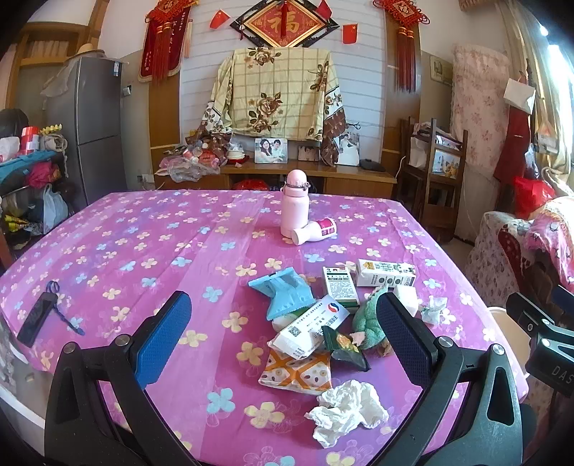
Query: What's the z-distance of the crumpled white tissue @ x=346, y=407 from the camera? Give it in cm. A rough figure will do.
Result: 18 cm
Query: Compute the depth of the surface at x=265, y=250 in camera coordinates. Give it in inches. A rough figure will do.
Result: 20 in
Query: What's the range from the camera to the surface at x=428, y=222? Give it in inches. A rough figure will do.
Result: 53 in
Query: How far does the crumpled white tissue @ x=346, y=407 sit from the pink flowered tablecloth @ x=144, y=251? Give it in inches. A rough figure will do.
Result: 21 in
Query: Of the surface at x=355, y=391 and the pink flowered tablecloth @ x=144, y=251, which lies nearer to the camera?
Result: The surface at x=355, y=391
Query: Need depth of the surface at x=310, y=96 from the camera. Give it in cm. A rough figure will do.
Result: 139 cm
